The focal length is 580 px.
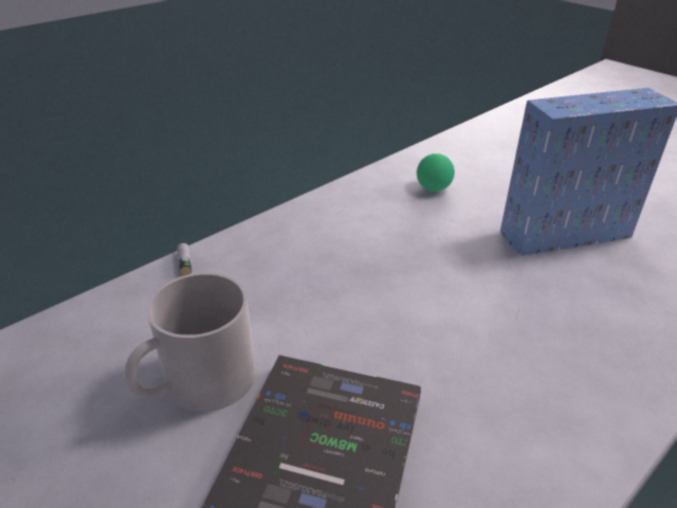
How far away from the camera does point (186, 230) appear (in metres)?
2.154

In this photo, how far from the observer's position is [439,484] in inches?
19.09

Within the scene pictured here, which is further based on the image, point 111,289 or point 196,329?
point 111,289

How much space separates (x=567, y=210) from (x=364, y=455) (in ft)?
1.354

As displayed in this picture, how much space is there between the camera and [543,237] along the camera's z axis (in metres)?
0.732

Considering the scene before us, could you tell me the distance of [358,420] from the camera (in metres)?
0.517

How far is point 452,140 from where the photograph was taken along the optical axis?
1.015 metres

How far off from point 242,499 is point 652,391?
1.319 feet

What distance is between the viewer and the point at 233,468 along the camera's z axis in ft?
1.568

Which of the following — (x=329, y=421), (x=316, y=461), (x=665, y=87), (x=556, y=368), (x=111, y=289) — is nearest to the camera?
(x=316, y=461)

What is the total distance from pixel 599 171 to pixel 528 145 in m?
0.093

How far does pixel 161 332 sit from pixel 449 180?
1.643 feet

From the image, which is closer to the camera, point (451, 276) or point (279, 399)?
point (279, 399)

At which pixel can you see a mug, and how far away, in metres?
[203, 358], 0.503 metres

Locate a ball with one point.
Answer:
(435, 173)

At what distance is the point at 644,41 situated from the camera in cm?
129.3

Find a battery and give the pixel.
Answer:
[184,259]

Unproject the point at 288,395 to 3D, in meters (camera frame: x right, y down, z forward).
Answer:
(-0.047, 0.132, 0.539)

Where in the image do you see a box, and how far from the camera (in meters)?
(584,167), 0.682 meters

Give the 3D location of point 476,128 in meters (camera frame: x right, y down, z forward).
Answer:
(0.252, -0.229, 1.055)

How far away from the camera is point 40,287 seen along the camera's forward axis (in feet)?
6.187
